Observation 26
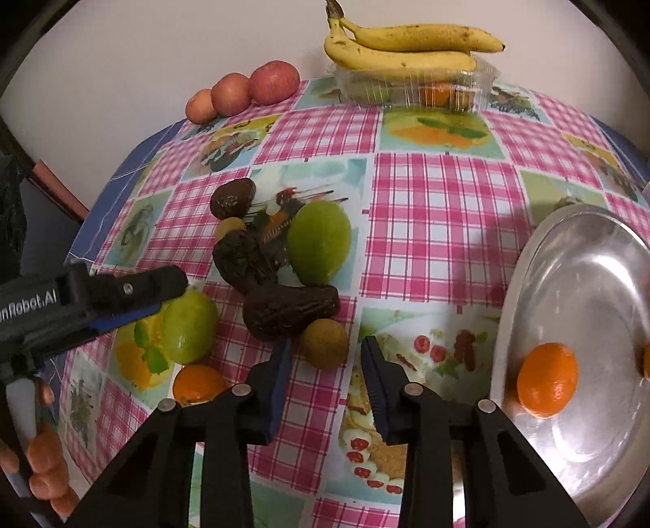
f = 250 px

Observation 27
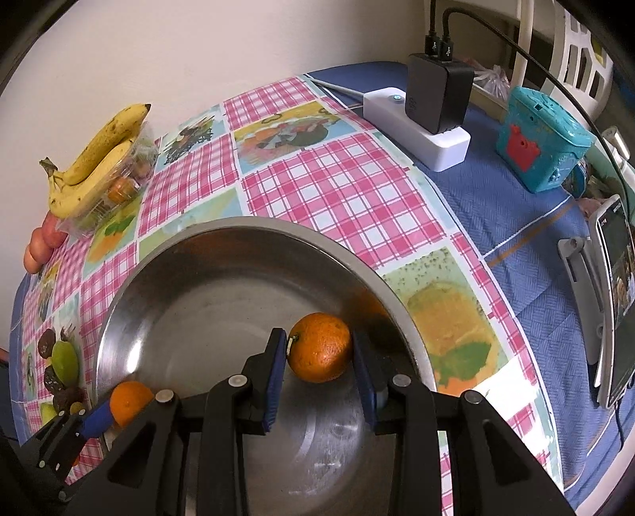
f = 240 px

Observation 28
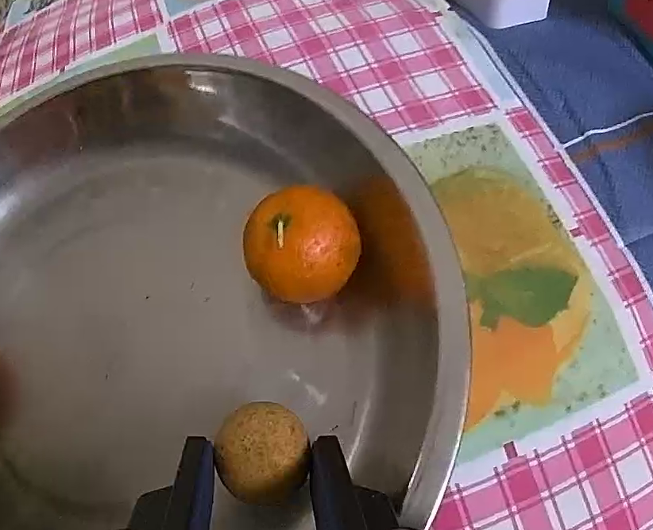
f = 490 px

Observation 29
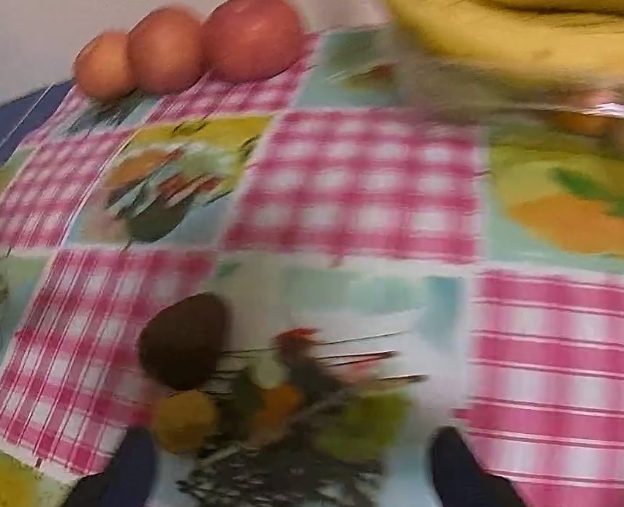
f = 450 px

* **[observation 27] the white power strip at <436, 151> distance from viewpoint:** 16.6 cm.
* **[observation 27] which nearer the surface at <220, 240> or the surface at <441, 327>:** The surface at <441, 327>.
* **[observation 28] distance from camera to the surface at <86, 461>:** 14.0 cm.
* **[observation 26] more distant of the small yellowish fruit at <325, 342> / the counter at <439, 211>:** The counter.
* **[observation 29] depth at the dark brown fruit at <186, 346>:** 16.6 cm.
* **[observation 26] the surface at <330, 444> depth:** 11.6 cm.
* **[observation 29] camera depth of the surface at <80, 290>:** 23.5 cm.
